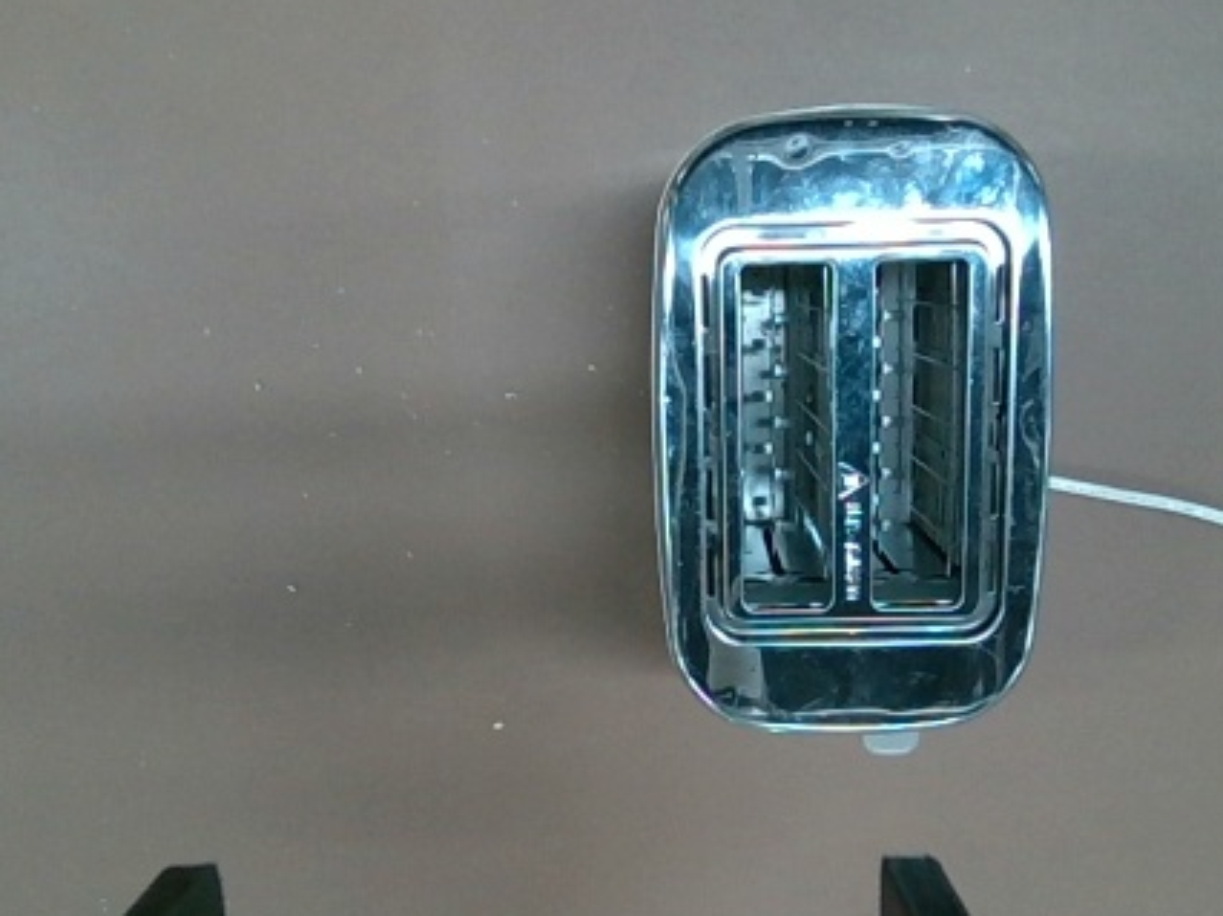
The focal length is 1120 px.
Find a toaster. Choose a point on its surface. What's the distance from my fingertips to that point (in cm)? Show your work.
Where the fingertips would meet: pixel (554, 880), depth ≈ 16.4 cm
Toaster: pixel (851, 423), depth ≈ 44.3 cm
Ahead = object depth − fingertip depth = 44.3 − 16.4 = 27.9 cm
Right of the fingertips ≈ 10.0 cm
Down from the fingertips ≈ -8.0 cm
Straight-line distance = √(ahead² + right² + down²) = √(27.9² + 10.0² + (-8.0)²) = 30.7 cm
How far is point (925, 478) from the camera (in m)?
0.469
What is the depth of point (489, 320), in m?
0.608
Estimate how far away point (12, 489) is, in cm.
63.9
